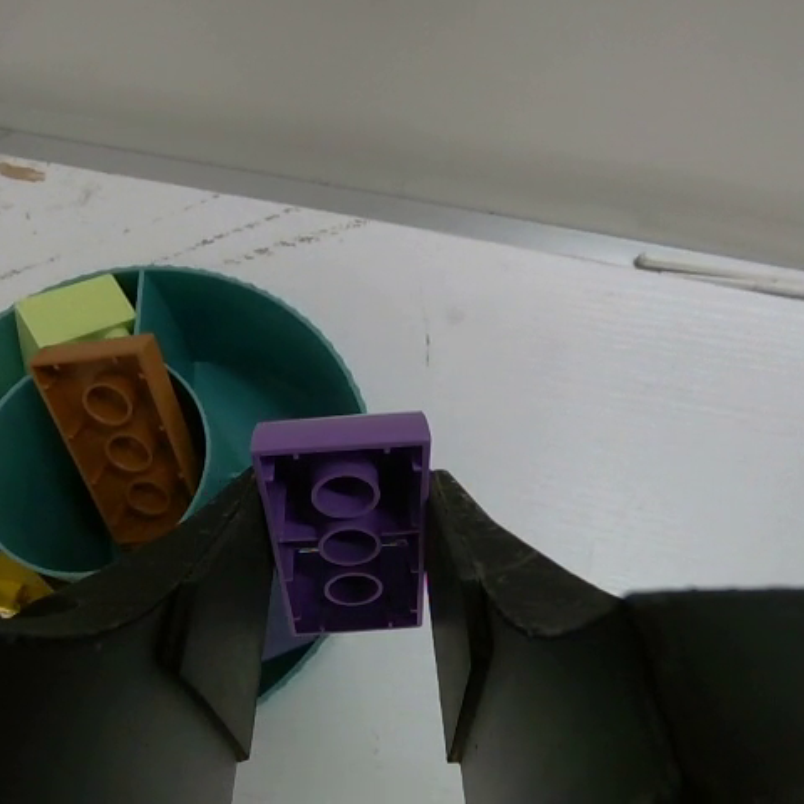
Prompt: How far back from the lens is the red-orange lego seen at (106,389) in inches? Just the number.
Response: 6.7

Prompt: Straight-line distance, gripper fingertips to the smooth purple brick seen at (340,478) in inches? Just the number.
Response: 0.5

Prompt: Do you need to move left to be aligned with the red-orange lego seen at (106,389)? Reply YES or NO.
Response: YES.

